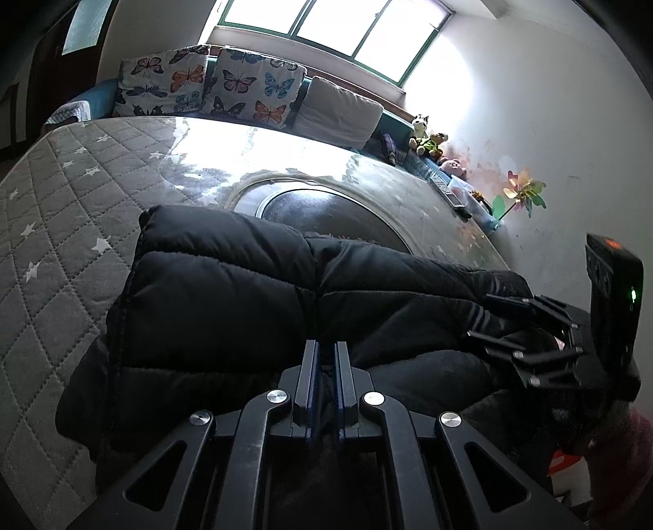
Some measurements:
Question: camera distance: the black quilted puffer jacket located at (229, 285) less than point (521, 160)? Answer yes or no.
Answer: yes

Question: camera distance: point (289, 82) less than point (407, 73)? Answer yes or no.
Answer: yes

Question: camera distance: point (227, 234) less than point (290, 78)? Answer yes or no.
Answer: yes

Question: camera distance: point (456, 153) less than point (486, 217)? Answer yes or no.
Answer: no

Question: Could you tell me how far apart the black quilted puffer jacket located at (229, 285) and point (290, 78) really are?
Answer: roughly 1.85 metres

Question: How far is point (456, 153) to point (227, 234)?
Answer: I get 2.45 metres.

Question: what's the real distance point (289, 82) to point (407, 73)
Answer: About 2.04 metres apart.

